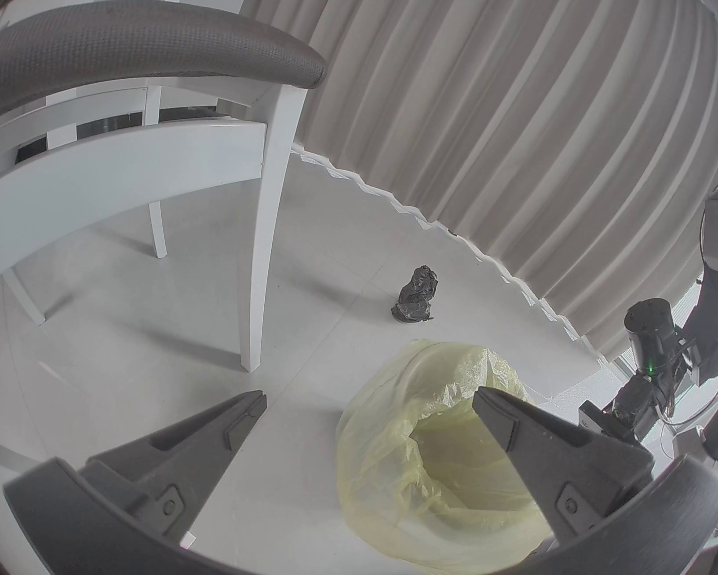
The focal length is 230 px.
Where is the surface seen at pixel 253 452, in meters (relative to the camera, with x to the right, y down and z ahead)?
(-0.169, 0.267, 0.300)

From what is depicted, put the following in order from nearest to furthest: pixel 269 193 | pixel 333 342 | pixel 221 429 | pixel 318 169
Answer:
pixel 221 429 < pixel 269 193 < pixel 333 342 < pixel 318 169

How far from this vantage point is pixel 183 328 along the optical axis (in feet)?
1.26

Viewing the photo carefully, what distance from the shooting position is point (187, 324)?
1.287ft

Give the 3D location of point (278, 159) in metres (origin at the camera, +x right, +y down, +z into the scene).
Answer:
(-0.060, -0.095, 0.150)

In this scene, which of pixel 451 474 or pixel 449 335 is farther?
pixel 449 335

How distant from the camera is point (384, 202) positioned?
1.14 m

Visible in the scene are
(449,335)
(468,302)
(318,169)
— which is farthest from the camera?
(318,169)

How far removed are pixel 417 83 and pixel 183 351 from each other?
1.31 metres

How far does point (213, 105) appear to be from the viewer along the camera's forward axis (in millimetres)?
1265

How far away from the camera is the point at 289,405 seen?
37.6 cm

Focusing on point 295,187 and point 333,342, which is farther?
point 295,187

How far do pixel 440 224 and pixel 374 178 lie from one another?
443 millimetres

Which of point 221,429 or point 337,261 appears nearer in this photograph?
point 221,429

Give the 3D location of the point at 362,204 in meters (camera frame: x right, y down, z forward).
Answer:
(0.015, -0.384, 1.019)

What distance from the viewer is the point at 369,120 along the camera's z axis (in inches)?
40.35

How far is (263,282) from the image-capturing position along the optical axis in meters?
0.25

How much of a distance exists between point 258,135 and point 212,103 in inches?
79.49

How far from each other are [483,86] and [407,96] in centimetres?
35.8

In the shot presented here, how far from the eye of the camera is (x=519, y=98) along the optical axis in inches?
25.64

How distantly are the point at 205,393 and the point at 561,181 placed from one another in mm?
1389

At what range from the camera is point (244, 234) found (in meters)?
0.19

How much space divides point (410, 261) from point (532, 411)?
0.79m
